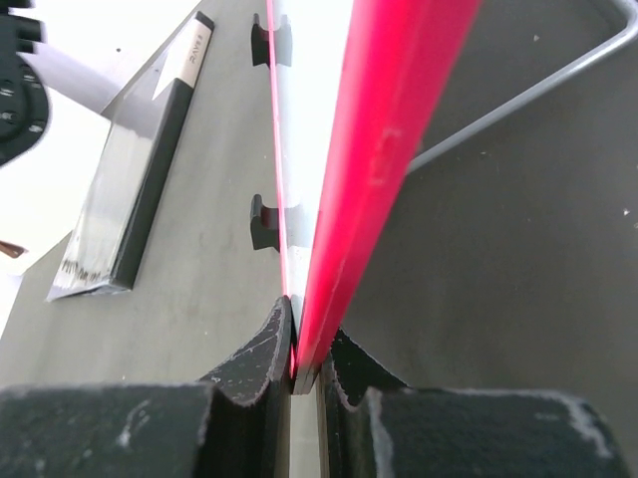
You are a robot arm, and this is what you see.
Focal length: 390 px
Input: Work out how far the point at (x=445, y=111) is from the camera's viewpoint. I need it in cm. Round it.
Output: 17 centimetres
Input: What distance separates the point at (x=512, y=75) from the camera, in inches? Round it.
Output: 6 inches
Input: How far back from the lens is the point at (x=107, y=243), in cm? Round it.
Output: 36 centimetres
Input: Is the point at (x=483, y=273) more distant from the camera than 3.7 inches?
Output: Yep
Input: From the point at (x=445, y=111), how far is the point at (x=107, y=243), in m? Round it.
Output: 0.33 metres
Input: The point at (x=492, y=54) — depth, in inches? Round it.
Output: 6 inches
